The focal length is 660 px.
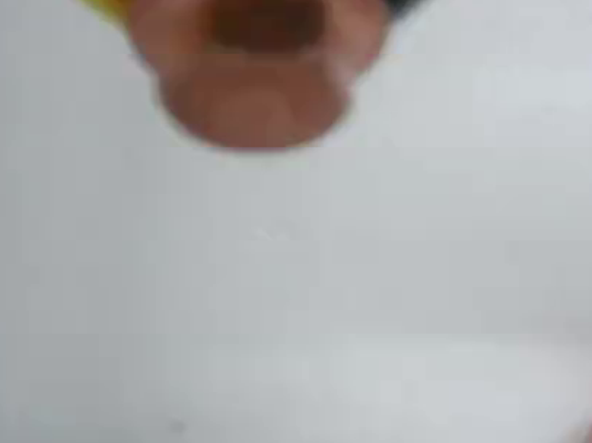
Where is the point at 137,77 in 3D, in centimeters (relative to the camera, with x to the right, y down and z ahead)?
(-4.9, -4.4, 20.2)

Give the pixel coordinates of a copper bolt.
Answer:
(257, 34)

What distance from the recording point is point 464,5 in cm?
19.8

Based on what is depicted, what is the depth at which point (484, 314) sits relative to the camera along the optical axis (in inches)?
8.21

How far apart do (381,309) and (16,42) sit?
0.459 feet

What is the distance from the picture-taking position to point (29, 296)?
0.682 ft

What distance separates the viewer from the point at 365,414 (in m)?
0.212

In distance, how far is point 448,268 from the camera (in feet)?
0.679

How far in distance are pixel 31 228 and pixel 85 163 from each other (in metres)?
0.026

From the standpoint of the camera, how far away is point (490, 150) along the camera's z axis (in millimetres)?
203

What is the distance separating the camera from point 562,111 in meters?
0.202

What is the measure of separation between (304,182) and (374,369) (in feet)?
0.204

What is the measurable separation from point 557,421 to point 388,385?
0.173ft

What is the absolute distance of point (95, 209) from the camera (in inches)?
8.09

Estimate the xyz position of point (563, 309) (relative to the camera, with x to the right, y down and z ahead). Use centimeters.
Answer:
(8.2, 2.7, 20.8)
